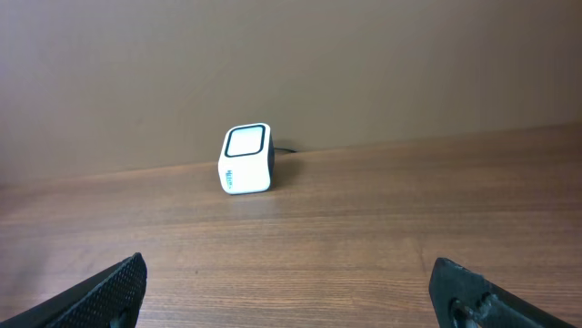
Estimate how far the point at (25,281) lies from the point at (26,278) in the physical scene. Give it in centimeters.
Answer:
0.7 centimeters
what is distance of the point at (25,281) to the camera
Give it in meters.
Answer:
0.412 meters
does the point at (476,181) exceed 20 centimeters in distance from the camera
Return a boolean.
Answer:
True
